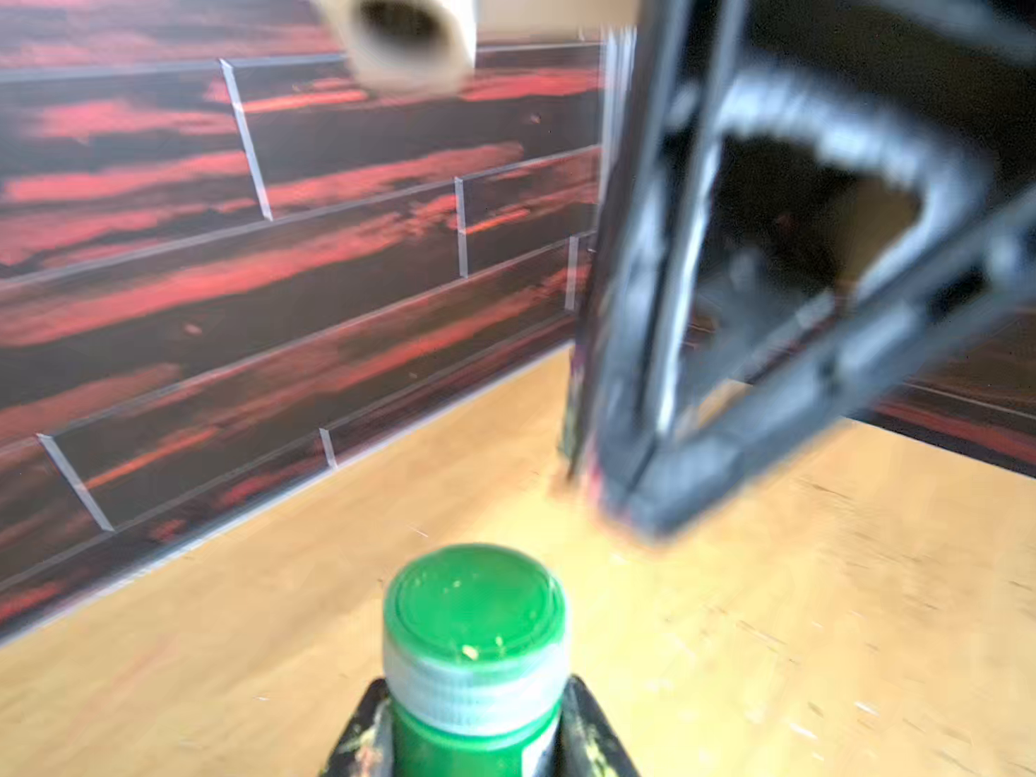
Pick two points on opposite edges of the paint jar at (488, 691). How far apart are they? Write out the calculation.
Actual size ~ 2.7 cm
Opposite edges: (390, 691), (562, 691)
Size in the image = 562 - 390 = 172 px
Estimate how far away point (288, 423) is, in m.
0.521
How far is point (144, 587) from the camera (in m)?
0.441
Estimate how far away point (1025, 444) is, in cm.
48.5
